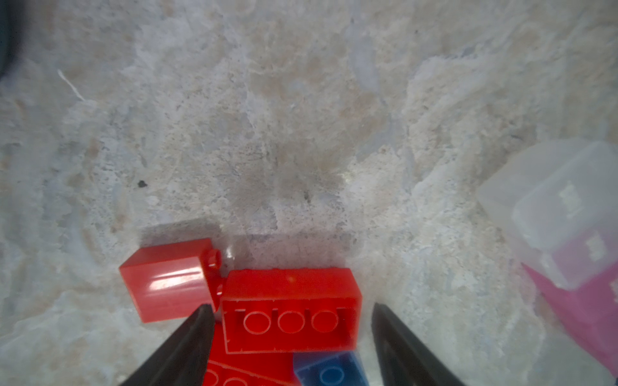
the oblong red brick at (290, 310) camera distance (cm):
9.7
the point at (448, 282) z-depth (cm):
12.6
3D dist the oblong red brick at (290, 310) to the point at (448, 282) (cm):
9.6
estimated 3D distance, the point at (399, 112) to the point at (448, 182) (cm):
4.3
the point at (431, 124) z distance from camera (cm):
9.9
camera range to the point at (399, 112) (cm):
9.7
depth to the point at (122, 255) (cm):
11.4
